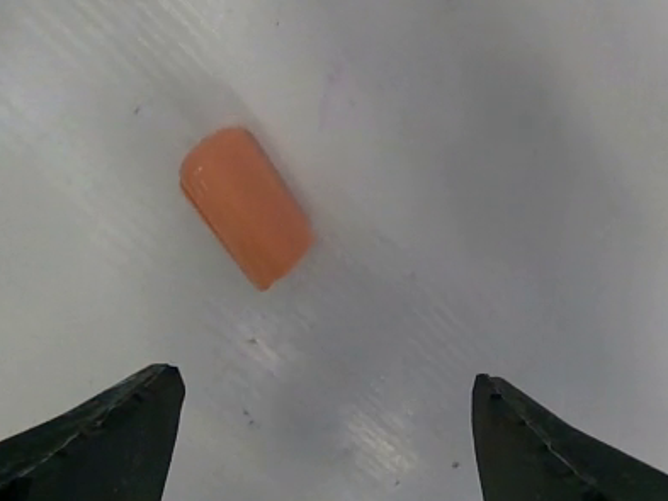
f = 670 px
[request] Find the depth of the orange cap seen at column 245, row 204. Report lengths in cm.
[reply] about 18.2cm
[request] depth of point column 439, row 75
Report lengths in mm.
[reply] about 185mm
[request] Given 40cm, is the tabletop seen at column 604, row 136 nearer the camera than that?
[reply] yep
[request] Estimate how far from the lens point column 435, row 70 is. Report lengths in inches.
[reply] about 7.3in
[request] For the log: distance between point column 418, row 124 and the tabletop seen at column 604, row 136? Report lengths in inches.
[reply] about 2.1in
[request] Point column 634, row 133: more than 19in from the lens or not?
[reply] nope
